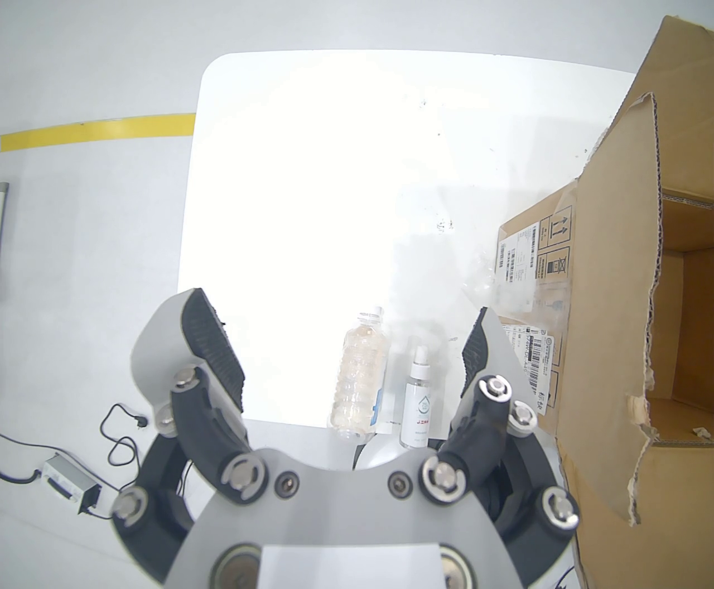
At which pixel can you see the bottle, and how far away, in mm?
[360, 379], 352 mm

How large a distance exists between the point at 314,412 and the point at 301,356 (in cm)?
8.7

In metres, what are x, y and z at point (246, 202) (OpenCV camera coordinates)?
(-0.158, -0.148, 0.415)

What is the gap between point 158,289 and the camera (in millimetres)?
1062

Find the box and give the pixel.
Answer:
[613, 334]

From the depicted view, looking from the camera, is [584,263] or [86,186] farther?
[86,186]

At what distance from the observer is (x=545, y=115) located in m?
0.381

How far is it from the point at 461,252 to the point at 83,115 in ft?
5.696

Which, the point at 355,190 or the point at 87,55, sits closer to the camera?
the point at 355,190

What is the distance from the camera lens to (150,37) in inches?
43.30

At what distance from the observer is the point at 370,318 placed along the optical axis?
35.2 centimetres

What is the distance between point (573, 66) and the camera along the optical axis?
14.79 inches

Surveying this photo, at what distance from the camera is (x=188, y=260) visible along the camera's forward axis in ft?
1.378

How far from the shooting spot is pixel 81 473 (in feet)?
3.422

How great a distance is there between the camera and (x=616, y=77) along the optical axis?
14.50 inches

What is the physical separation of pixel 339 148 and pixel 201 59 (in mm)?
1211

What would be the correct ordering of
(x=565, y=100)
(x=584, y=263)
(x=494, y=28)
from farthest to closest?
(x=494, y=28)
(x=565, y=100)
(x=584, y=263)

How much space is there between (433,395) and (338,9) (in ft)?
4.973

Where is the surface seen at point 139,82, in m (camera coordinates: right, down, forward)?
(-0.926, -0.952, 1.093)
